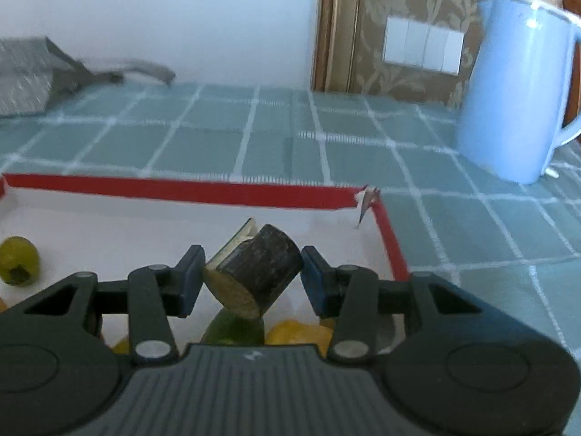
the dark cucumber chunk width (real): 38 millimeters
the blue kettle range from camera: 294 millimeters
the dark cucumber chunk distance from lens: 120 millimeters
